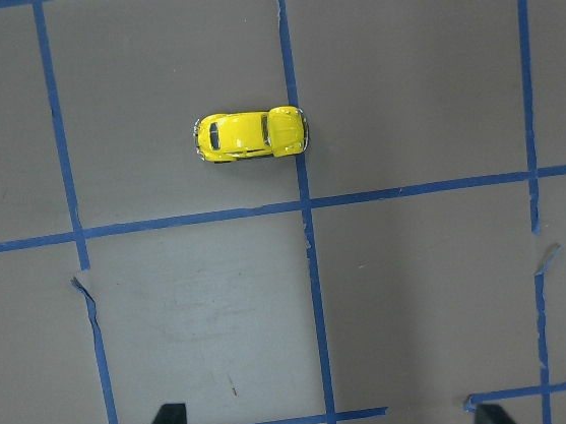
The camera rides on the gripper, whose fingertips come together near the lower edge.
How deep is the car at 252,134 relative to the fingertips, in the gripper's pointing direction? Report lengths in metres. 0.307 metres from the fingertips.
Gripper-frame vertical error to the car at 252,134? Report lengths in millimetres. The gripper should go 130 millimetres up.
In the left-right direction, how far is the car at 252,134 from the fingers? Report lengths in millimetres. 51 millimetres left.
